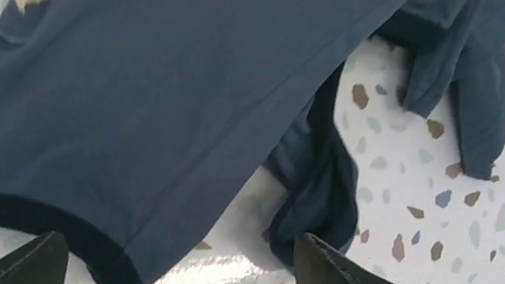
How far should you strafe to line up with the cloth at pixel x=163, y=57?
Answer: 13 mm left.
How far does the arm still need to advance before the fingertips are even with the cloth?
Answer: About 128 mm.
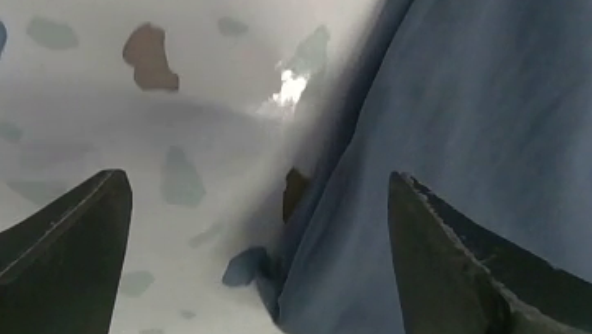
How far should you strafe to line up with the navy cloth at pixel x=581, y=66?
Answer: 98 mm right.
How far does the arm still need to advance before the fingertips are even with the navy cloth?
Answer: About 53 mm.
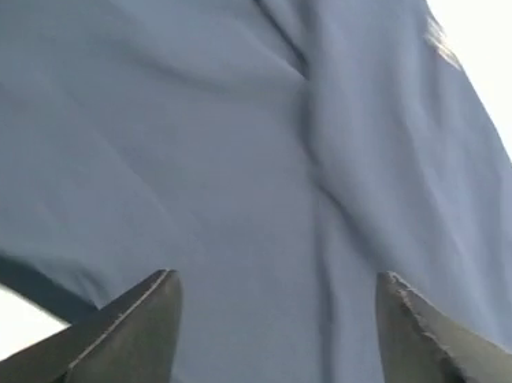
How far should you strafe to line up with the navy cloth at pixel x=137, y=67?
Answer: 81 mm left.
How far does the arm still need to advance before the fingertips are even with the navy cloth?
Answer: About 162 mm.
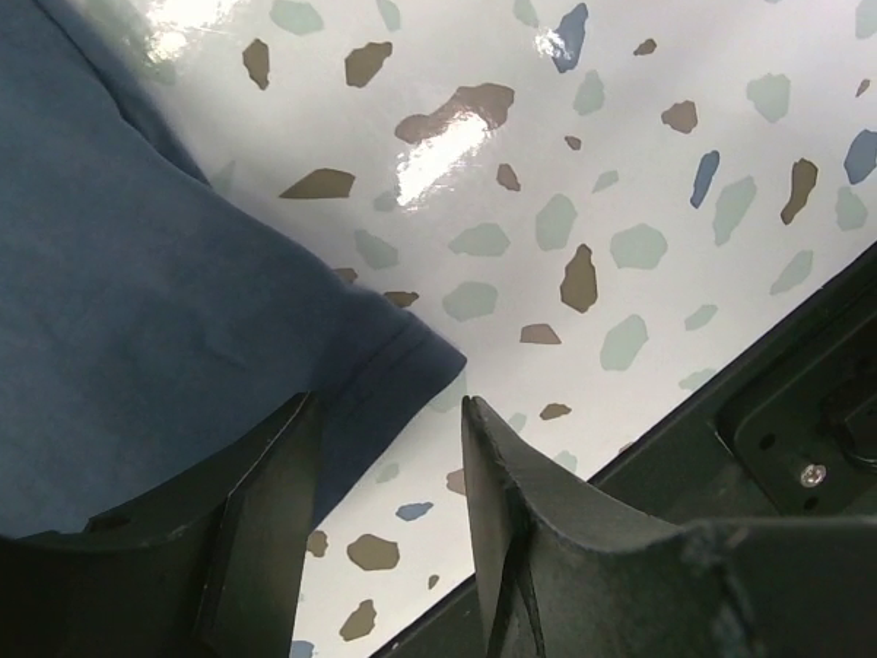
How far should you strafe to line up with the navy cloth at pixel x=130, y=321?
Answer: 66 mm left.
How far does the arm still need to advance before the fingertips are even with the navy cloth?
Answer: About 14 mm.
